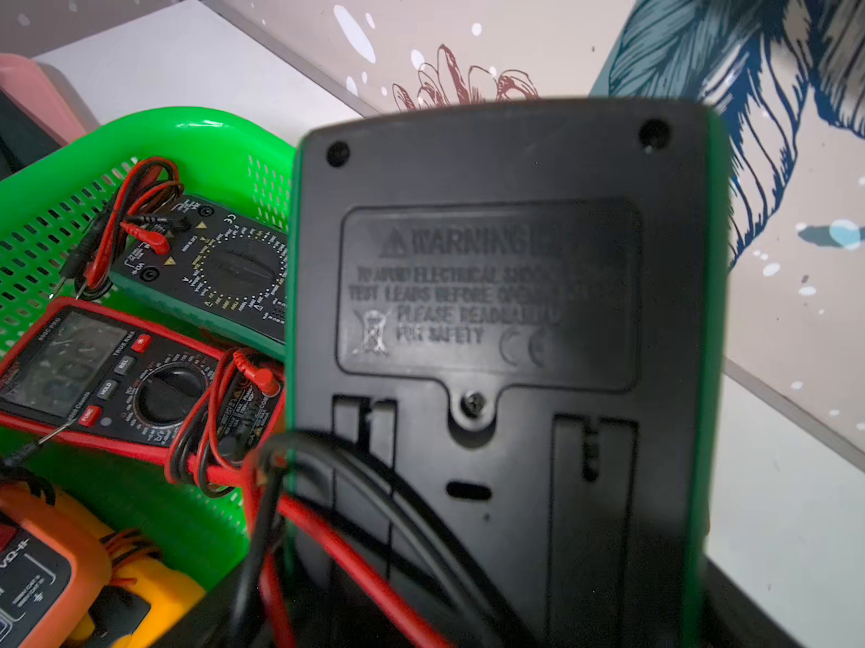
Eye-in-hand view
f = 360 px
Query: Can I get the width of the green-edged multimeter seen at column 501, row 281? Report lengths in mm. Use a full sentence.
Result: The green-edged multimeter seen at column 501, row 281 is approximately 77mm in width.
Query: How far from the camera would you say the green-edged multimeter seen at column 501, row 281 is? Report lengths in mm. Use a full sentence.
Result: In this image, the depth of the green-edged multimeter seen at column 501, row 281 is roughly 64mm.
